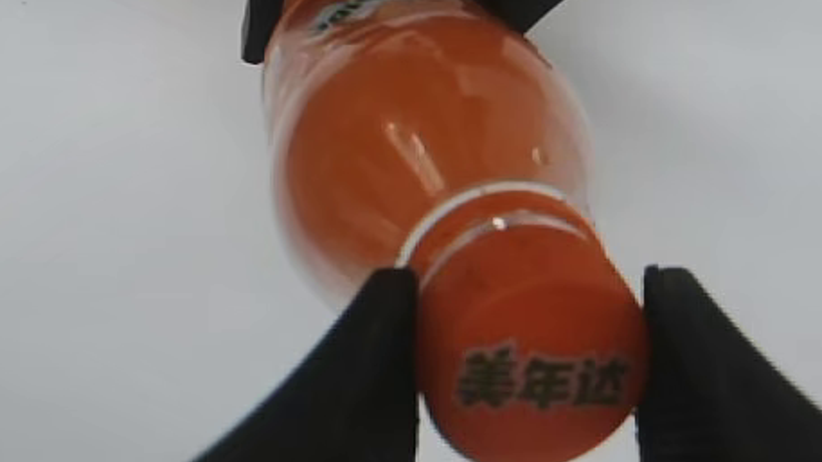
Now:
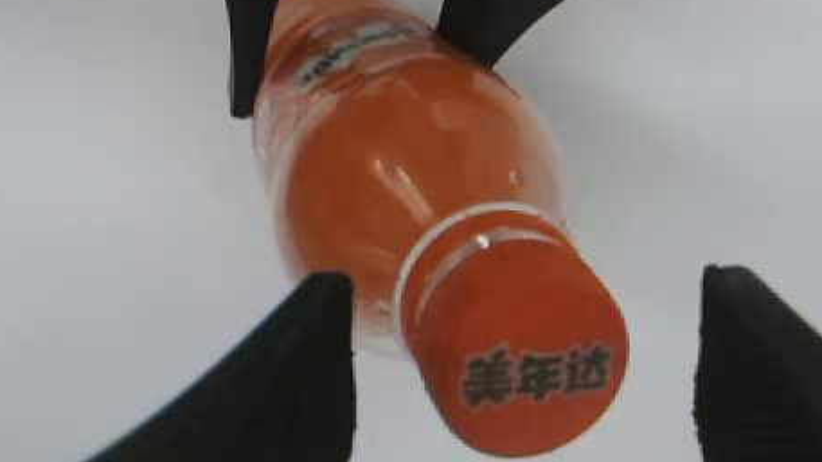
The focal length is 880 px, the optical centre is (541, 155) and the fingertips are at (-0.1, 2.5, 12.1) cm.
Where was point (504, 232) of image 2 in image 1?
[523, 216]
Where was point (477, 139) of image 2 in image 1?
[502, 110]
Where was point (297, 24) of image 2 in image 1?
out of view
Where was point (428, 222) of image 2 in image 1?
[440, 195]
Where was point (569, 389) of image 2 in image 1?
[577, 401]
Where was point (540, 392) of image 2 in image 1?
[544, 401]
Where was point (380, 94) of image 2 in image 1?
[401, 50]
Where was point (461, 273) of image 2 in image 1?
[470, 256]
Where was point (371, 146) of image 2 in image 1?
[385, 106]
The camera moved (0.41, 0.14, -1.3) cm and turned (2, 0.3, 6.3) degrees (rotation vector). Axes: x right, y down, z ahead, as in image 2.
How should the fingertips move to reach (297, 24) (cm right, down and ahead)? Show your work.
Same point in image 1: out of view, so can't triangulate
Depth ~ 24.2 cm
Right of the camera = (x - centre x) * depth / focal length = (297 - 541) * 24.2 / 880 = -6.7 cm
Down from the camera = (y - centre y) * depth / focal length = (24 - 155) * 24.2 / 880 = -3.6 cm
Offset = (right, down, depth) - fingertips = (-6.7, -3.6, 24.2) - (-0.1, 2.5, 12.1) = (-6.6, -6.1, 12.1) cm
Between the fingers? no
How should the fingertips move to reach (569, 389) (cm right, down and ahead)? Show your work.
Same point in image 1: (577, 401)
Lens distortion: small
With the camera's turn undone = (577, 401) rotated by (-2, -0.3, -6.3) degrees = (601, 429)
Disparity in y = 429 - 389 = 40 px
Pixels from centre = 429 - 155 = 274 px
Depth = (focal length * move down - pixels from centre * move ahead) / disparity = (880 * 0.14 - 274 * (-1.3)) / 40 = (123.2 - (-356.2)) / 40 = 479.4 / 40 = 12.0 cm
Right of the camera = (x - centre x) * depth / focal length = (569 - 541) * 12.0 / 880 = 0.4 cm
Down from the camera = (y - centre y) * depth / focal length = (389 - 155) * 12.0 / 880 = 3.2 cm
Offset = (right, down, depth) - fingertips = (0.4, 3.2, 12.0) - (-0.1, 2.5, 12.1) = (0.5, 0.7, -0.1) cm
Between the fingers? yes
